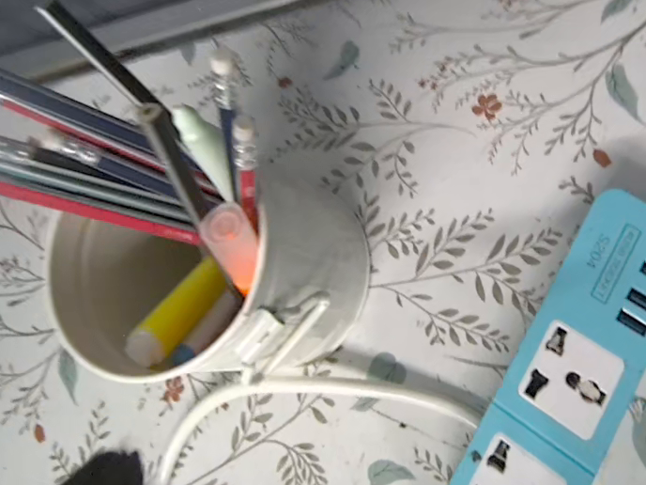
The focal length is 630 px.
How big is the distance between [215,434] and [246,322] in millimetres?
140

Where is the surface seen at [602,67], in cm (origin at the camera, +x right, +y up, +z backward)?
(14.4, 8.3, -29.8)

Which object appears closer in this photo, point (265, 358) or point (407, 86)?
point (265, 358)

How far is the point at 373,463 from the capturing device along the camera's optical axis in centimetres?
32.7

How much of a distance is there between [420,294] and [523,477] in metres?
0.096

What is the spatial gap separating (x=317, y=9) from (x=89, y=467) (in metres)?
0.321

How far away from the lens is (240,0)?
1.317 ft

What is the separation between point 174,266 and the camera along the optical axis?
1.080ft

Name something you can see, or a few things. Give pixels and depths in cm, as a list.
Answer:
- blue power strip [566,396]: 26.1 cm

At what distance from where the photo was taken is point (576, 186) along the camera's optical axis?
0.978 ft

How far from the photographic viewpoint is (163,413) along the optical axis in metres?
0.380

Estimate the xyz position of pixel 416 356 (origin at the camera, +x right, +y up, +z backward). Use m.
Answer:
(0.049, -0.051, -0.324)

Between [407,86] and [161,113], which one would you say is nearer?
[161,113]

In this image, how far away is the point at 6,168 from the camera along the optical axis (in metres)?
0.258

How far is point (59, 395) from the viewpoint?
410 millimetres

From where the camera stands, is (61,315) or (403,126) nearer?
(61,315)

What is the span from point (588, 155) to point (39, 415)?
0.331 meters

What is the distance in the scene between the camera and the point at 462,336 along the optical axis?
316 mm
